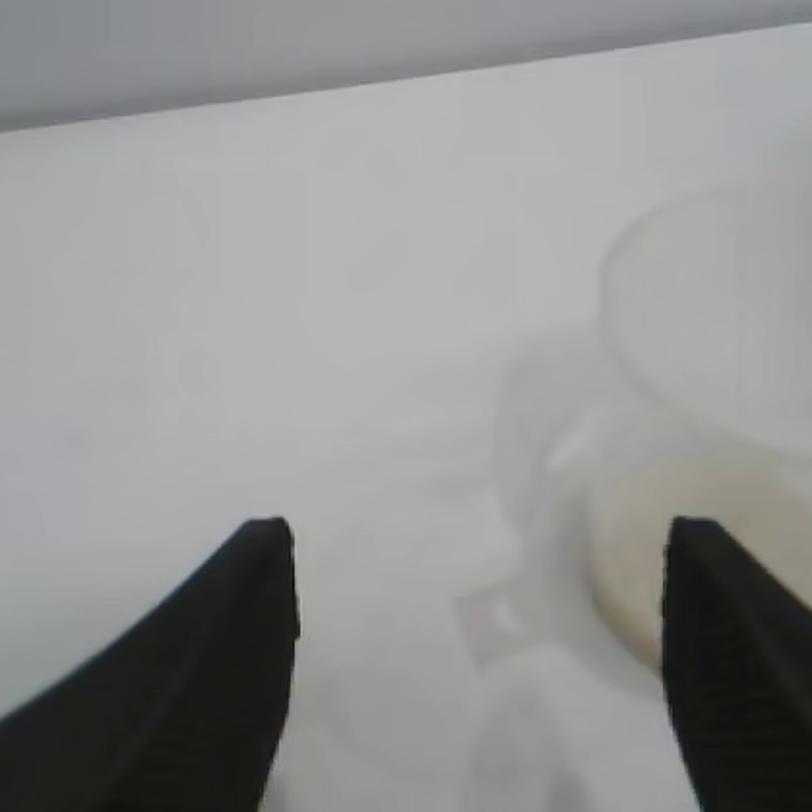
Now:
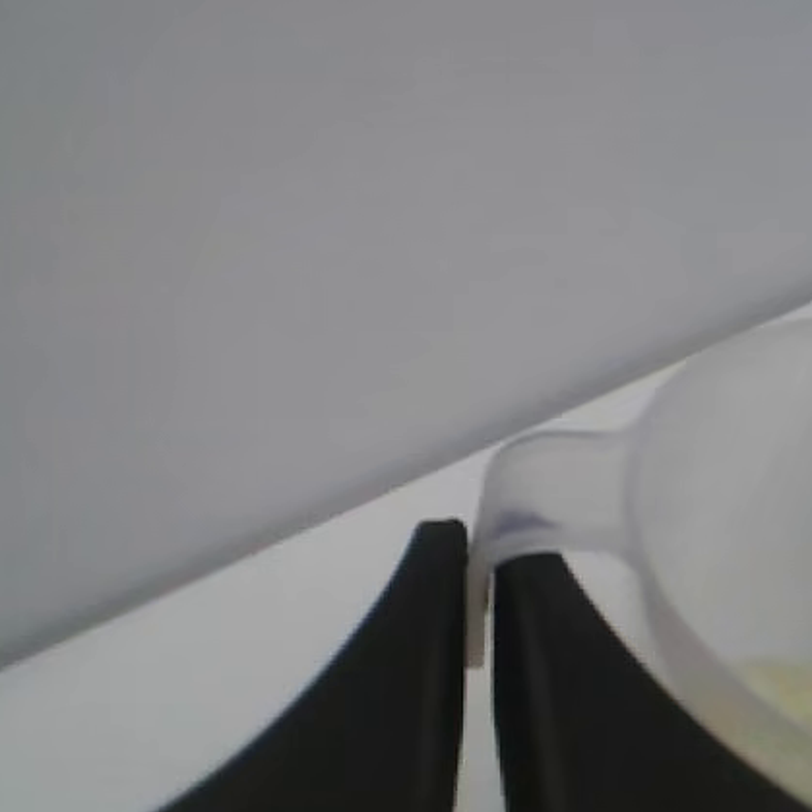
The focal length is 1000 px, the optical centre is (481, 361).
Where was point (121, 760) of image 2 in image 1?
[191, 198]
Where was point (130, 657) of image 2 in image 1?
[206, 130]
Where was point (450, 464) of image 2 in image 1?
[525, 52]
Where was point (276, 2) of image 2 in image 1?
out of view
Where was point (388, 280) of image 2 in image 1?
out of view
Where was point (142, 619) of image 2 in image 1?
[220, 104]
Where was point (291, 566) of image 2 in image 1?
[362, 97]
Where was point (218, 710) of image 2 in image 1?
[280, 182]
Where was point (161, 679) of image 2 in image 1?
[233, 151]
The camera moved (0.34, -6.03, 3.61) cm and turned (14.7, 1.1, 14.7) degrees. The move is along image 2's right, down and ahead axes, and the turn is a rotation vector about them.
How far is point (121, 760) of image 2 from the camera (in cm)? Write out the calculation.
Same point in image 1: (191, 198)
Lens distortion: small
With the camera's turn undone = (191, 198) rotated by (-14.7, -1.1, -14.7) degrees = (171, 535)
Parallax in y = 535 − 760 = -225 px
Pixels from centre = 535 − 361 = 174 px
Depth = (focal length × move down − pixels from centre × move ahead) ÷ parallax = (1000 × (-6.03) − 174 × 3.61) ÷ (-225) = (-6030 − 628.14) ÷ (-225) = -6658.14 ÷ (-225) = 29.6 cm
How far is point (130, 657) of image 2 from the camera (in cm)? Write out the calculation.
Same point in image 1: (206, 130)
Lens distortion: small
With the camera's turn undone = (206, 130) rotated by (-14.7, -1.1, -14.7) degrees = (173, 466)
Parallax in y = 466 − 657 = -191 px
Pixels from centre = 466 − 361 = 105 px
Depth = (focal length × move down − pixels from centre × move ahead) ÷ parallax = (1000 × (-6.03) − 105 × 3.61) ÷ (-191) = (-6030 − 379.05) ÷ (-191) = -6409.05 ÷ (-191) = 33.6 cm
